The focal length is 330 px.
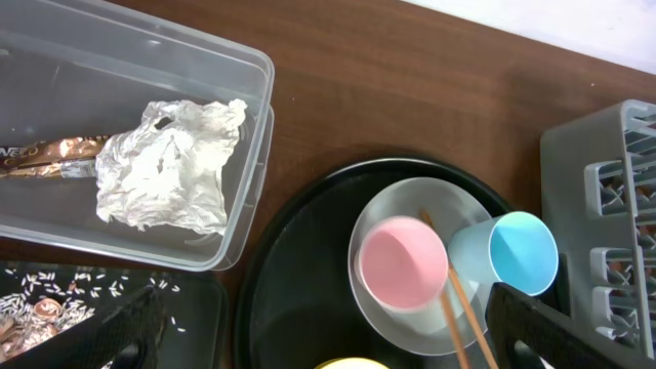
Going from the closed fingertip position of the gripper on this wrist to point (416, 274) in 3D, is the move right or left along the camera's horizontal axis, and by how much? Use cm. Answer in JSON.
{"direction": "right", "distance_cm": 7.8}

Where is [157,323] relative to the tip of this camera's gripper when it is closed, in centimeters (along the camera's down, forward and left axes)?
(0.4, -0.4, 4.7)

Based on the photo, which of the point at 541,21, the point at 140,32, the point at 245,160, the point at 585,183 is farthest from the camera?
the point at 541,21

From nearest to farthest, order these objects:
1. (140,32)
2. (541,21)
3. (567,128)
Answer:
(140,32) < (567,128) < (541,21)

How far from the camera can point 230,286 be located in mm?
330

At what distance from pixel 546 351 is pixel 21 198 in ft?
1.329

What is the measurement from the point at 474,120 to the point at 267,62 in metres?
0.297

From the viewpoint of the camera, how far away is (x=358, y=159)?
0.394 m

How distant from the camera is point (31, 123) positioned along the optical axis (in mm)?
320

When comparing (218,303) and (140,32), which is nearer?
(140,32)

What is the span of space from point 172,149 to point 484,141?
0.375m

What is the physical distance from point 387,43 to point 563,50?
29.4 centimetres

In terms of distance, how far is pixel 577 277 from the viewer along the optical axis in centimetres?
37.4

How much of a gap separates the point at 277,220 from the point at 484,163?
0.278m

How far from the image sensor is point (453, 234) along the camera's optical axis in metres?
0.385

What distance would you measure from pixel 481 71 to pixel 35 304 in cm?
56.7

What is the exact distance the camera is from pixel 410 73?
0.438 m

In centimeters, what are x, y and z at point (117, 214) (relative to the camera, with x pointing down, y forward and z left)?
(2.6, 29.4, 18.9)

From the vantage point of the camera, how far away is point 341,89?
0.410m

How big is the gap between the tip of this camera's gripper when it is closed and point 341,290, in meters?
0.268

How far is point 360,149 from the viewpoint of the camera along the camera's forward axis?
397 millimetres

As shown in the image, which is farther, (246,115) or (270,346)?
(246,115)

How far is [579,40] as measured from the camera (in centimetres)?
49.7

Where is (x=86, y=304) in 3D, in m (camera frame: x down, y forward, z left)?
(0.107, 0.296, 0.218)

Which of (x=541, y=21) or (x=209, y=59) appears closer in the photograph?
(x=209, y=59)

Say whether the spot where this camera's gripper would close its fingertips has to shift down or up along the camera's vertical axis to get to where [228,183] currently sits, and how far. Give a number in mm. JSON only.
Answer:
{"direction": "up", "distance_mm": 35}

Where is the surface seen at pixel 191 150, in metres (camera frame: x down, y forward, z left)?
(-0.033, 0.312, 0.130)
